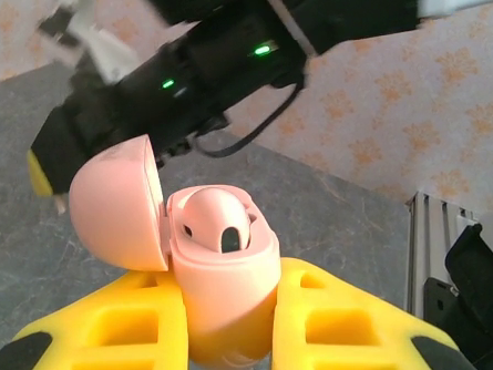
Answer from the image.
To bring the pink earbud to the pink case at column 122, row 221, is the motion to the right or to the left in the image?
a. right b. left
b. left
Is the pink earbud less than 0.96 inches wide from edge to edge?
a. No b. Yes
b. Yes
